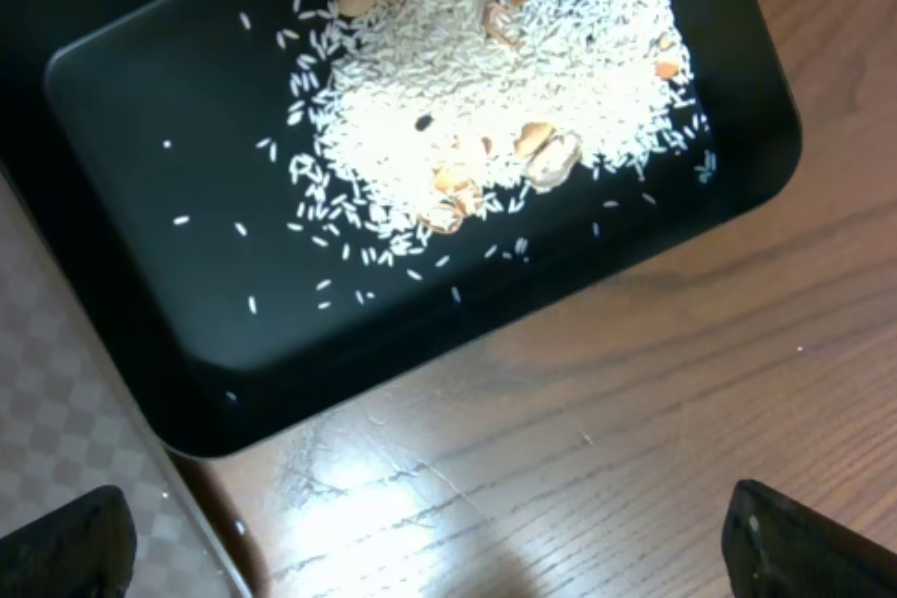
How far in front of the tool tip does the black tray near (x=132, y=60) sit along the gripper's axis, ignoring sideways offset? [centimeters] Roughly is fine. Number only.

20

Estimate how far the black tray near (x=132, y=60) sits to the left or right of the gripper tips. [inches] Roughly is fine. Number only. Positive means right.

-5

